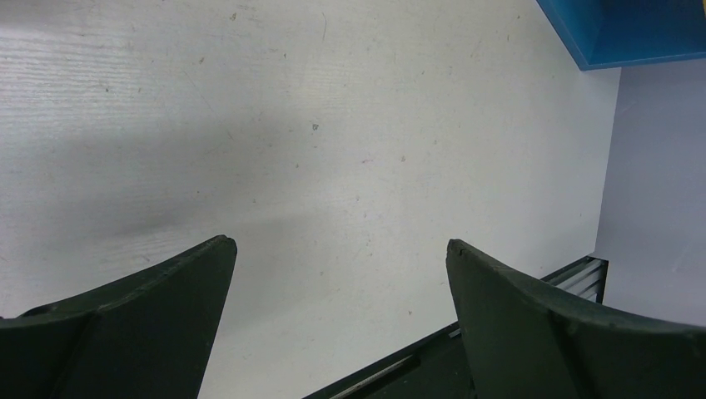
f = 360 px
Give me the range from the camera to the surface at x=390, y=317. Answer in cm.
Roughly 34.9cm from the viewpoint.
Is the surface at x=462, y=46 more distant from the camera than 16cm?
Yep.
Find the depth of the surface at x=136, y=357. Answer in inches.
Around 3.3in.
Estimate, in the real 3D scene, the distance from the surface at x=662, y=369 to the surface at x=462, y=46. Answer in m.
I'd say 0.345m.
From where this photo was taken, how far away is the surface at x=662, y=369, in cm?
Depth: 4.9cm.
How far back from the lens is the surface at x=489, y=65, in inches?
Close to 14.6in.
